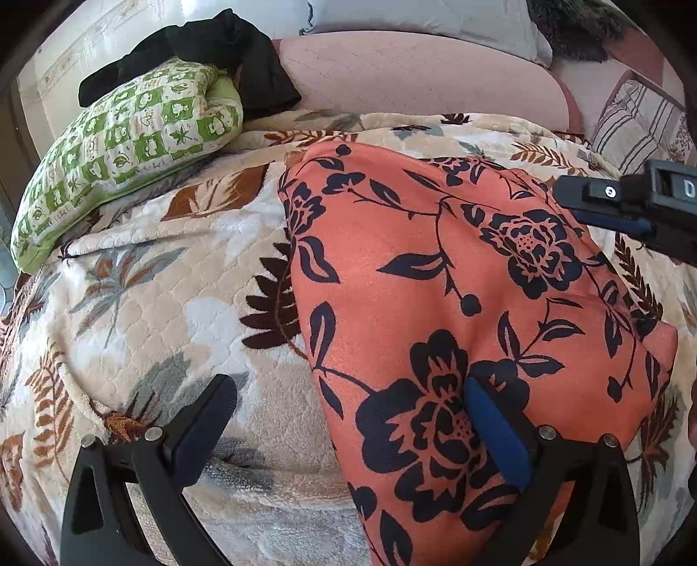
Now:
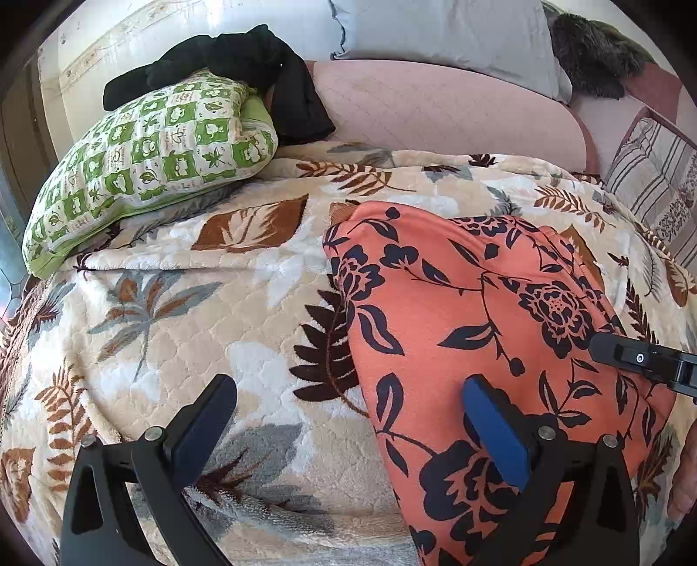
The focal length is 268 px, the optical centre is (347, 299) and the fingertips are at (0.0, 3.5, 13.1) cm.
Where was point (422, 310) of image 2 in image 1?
[363, 235]
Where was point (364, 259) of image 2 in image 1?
[308, 193]
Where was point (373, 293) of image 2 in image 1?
[313, 224]
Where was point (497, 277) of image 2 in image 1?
[459, 203]
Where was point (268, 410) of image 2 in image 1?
[218, 360]
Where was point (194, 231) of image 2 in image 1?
[164, 205]
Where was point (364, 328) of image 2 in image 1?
[303, 259]
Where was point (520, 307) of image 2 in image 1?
[481, 240]
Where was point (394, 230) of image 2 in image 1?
[341, 162]
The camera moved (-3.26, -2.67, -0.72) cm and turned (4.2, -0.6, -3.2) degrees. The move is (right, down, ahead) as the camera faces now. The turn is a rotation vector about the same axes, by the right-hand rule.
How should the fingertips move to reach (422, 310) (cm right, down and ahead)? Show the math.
In image 1: (363, 235)
Lens distortion: small
With the camera's turn undone = (363, 235) rotated by (-4.2, 0.6, 3.2) degrees = (369, 256)
Shift in y = 256 − 310 = -54 px
Pixels from centre = 256 − 299 = -43 px
Depth = (focal length × move down − pixels from centre × move ahead) ÷ shift = (268 × (-2.67) − (-43) × (-0.72)) ÷ (-54) = (-715.56 − 30.96) ÷ (-54) = -746.52 ÷ (-54) = 13.8 cm
Right of the camera = (x − centre x) × depth ÷ focal length = (422 − 347) × 13.8 ÷ 268 = 3.9 cm
Down from the camera = (y − centre y) × depth ÷ focal length = (310 − 299) × 13.8 ÷ 268 = 0.6 cm
From the fingertips = (right, down, depth) − fingertips = (3.9, 0.6, 13.8) − (0.0, 3.5, 13.1) = (3.9, -2.9, 0.7) cm
Between the fingers? no
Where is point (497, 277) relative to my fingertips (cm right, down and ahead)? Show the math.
In image 1: (459, 203)
Lens distortion: too large to triangulate
Estimated depth ≈ 18.1 cm
Right of the camera ≈ 11.4 cm
Down from the camera ≈ -1.7 cm
From the fingertips = (right, down, depth) − fingertips = (11.4, -1.7, 18.1) − (0.0, 3.5, 13.1) = (11.4, -5.2, 5.0) cm
Between the fingers? no
